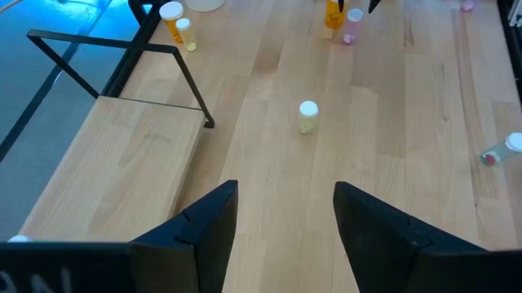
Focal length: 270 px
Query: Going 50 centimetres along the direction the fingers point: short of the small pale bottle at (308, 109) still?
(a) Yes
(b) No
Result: b
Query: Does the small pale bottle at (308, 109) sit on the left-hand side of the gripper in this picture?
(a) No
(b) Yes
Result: a
